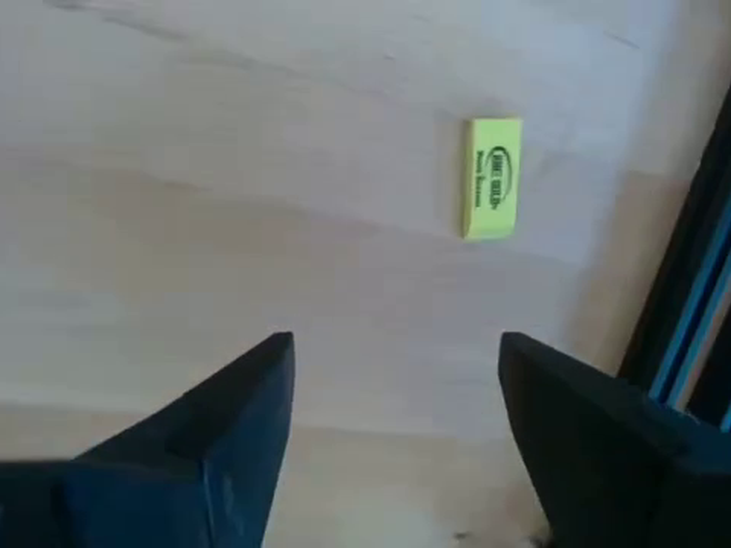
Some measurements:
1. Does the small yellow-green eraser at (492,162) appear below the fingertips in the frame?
no
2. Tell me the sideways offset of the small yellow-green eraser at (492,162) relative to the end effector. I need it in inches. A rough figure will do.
2 right
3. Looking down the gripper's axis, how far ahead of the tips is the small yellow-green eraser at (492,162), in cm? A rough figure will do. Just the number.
11
